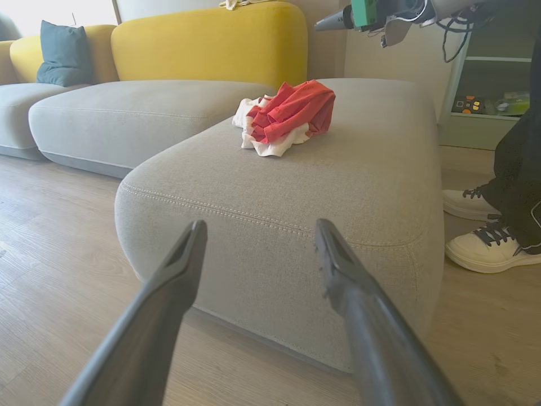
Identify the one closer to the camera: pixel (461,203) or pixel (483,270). Pixel (483,270) is the nearer one.
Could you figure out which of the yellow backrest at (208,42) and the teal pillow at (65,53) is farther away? The teal pillow lies farther out.
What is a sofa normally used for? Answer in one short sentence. It is used for sitting or lounging on.
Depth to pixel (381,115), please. Looks like 24.9 inches.
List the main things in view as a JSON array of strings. ["sofa", "pillow", "red cloth", "white cloth", "shoes", "shelves", "gripper fingers", "wooden floor"]
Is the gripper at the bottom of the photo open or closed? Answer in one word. Open
